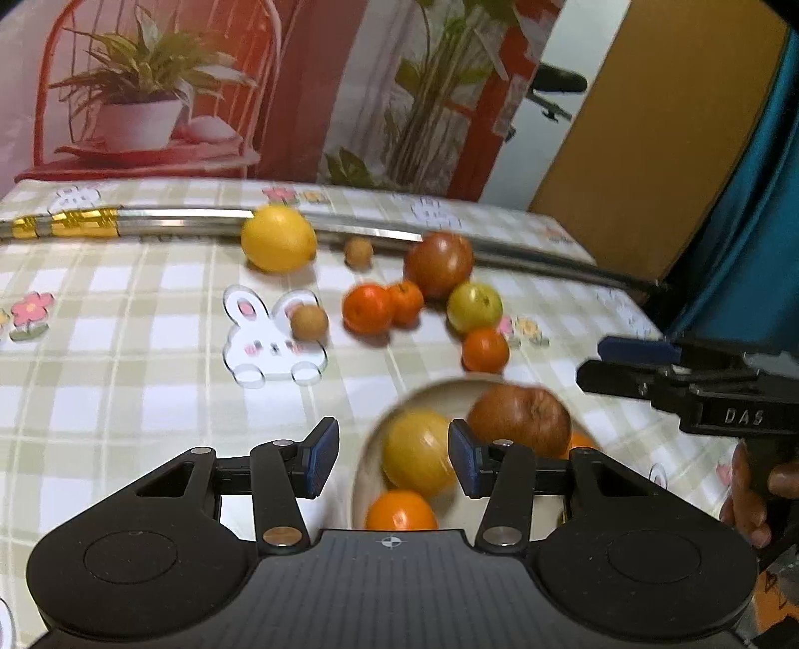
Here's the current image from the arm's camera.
The left gripper takes the yellow fruit at (278, 239) and the right gripper takes the small brown fruit at (309, 321), both held across their width. Which gripper is opened further, left arm or right arm?
Answer:
Left arm.
If the small brown fruit at (309, 321) were used as a stand-in for the size of the yellow fruit at (278, 239), would that underestimate or overestimate the size of the yellow fruit at (278, 239)?
Answer:
Underestimate.
